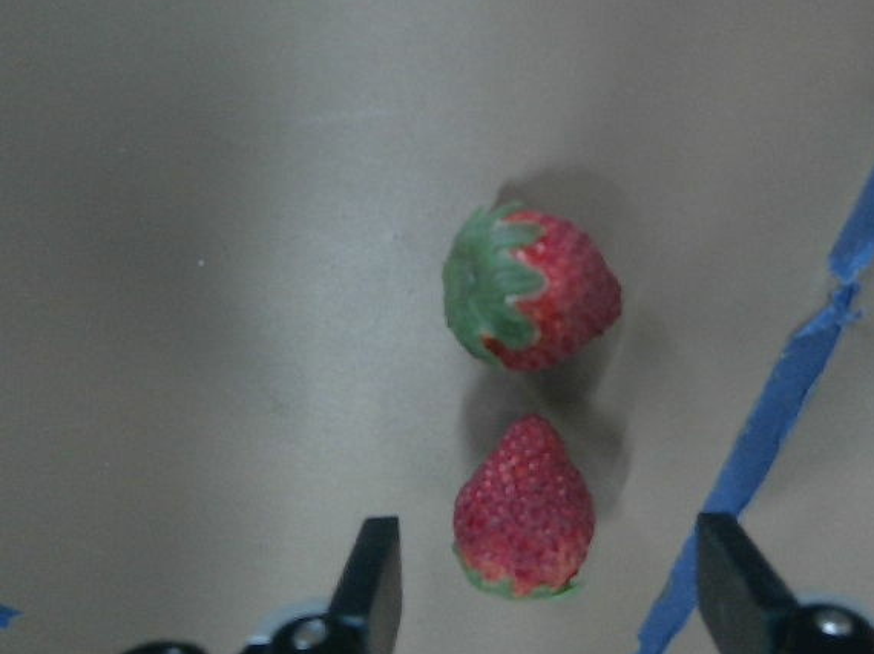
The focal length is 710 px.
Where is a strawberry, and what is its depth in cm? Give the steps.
Position in the image: (523, 513)
Edges: (524, 417), (524, 596)
Apparent span = 596 - 417 = 179 px
Real span: about 3.7 cm
Distance from the camera = focal length * real span / apparent span = 710 * 3.7 / 179 = 14.7 cm
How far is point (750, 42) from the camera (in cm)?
13.0
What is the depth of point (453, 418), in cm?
16.8
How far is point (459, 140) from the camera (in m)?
0.143
